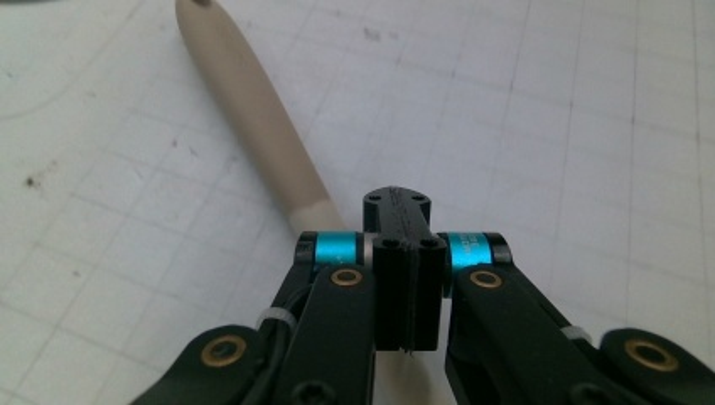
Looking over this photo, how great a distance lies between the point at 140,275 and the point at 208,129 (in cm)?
6.0

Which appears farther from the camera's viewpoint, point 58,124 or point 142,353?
point 58,124

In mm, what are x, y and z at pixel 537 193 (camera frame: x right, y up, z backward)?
(64, 3, -131)

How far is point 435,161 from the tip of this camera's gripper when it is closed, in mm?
38

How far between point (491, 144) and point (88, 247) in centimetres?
14.9

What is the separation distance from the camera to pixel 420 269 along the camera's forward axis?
0.233 ft

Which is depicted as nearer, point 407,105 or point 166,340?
point 166,340

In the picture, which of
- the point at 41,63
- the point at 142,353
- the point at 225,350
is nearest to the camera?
the point at 225,350

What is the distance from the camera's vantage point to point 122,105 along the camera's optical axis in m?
0.149

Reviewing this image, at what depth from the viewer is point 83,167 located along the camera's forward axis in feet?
0.450

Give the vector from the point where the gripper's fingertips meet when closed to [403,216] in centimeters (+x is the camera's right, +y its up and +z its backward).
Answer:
(0.1, 0.4, 3.0)

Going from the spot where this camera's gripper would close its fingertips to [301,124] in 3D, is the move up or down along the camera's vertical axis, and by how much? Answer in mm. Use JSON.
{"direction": "up", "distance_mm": 38}

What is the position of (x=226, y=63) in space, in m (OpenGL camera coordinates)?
(-0.052, 0.055, -0.144)

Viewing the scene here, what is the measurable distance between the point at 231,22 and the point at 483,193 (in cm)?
13.0

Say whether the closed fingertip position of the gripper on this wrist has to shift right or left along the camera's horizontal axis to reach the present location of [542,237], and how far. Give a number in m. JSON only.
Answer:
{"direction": "right", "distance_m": 0.053}

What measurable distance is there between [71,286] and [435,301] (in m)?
0.119

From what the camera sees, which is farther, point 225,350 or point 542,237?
point 542,237

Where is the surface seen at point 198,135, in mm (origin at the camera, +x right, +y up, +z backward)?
(-62, 26, -143)

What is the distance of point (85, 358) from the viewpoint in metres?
0.110

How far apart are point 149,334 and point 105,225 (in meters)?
0.044

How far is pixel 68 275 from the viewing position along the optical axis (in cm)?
12.1

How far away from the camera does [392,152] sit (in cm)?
13.9

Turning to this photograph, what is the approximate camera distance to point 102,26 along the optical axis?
6.60 inches

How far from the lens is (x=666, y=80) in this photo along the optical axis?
5.98 inches

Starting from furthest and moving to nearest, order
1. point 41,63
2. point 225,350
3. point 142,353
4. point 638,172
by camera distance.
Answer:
point 41,63 → point 638,172 → point 142,353 → point 225,350

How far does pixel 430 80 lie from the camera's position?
153mm

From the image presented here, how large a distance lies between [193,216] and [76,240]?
0.040 metres
